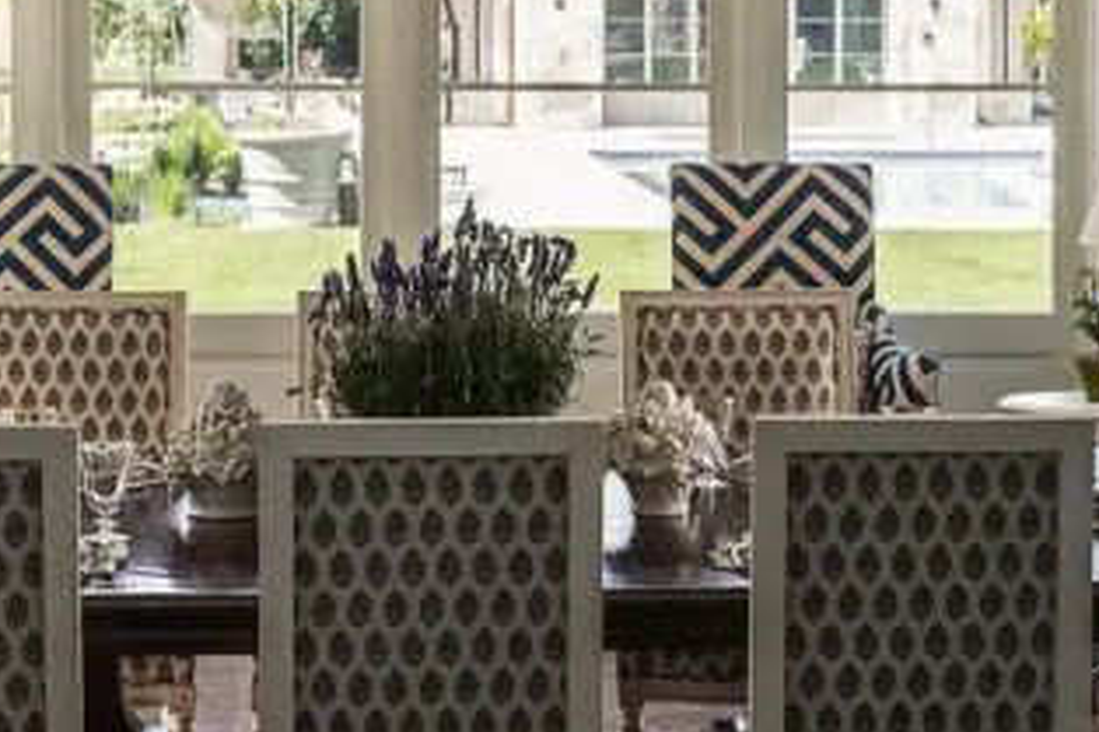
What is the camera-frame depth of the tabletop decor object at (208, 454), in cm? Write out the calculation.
Edges: (218, 381), (209, 524)
Real size across the line of sight ≈ 20.9 cm
Apparent size = √((218 − 209)² + (524 − 381)²) = 143 px
Focal length ≈ 2710 px
Distance from the camera = focal length × real size ÷ apparent size = 2710 × 20.9 ÷ 143 = 396.1 cm
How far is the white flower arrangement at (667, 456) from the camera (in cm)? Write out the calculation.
Edges: (665, 382), (665, 514)
Real size across the line of sight ≈ 18.9 cm
Apparent size = 514 − 382 = 132 px
Distance from the camera = focal length × real size ÷ apparent size = 2710 × 18.9 ÷ 132 = 388.0 cm
